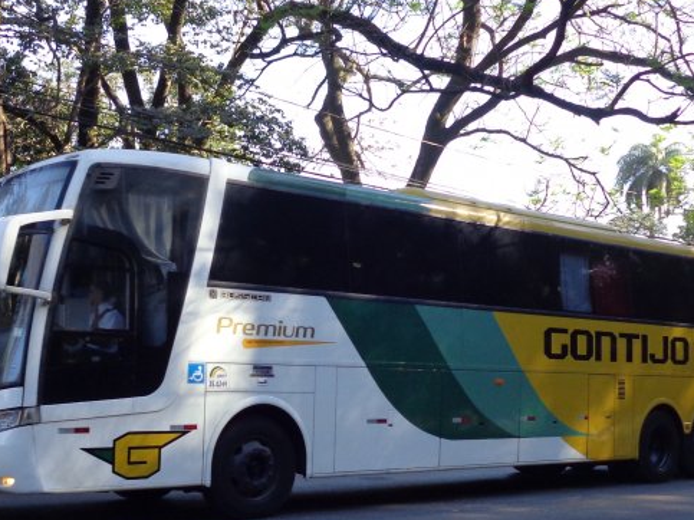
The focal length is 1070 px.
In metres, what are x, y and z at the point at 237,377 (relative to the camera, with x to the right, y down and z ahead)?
(-1.13, 1.21, 11.02)

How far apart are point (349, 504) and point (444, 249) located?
10.9ft

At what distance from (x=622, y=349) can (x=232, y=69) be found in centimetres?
825

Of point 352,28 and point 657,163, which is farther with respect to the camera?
point 657,163

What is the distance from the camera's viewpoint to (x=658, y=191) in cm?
3318

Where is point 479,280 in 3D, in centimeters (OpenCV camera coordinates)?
(168, 26, 1361)

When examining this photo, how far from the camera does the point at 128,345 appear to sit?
1029cm

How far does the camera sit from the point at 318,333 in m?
11.7

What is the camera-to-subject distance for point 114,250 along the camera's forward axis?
10356mm

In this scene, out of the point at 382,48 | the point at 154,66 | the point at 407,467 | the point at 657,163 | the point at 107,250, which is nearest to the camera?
the point at 107,250

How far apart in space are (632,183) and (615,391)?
30659 millimetres

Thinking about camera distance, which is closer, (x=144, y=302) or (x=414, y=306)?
(x=144, y=302)

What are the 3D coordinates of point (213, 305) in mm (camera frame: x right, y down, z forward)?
(-1363, 462, 10903)

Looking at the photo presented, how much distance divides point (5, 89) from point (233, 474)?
9.94 m

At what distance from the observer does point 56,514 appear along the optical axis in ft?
37.8

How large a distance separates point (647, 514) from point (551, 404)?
2.41m

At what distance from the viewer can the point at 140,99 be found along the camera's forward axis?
19.7 meters

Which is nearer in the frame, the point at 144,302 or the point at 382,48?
the point at 144,302

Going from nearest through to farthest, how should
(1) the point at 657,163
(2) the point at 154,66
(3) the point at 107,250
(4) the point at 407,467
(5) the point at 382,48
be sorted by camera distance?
(3) the point at 107,250 → (4) the point at 407,467 → (5) the point at 382,48 → (2) the point at 154,66 → (1) the point at 657,163

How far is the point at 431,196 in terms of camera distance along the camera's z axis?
13501 mm

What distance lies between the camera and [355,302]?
12127 millimetres

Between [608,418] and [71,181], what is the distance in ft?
28.6

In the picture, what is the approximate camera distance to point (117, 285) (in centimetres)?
1035
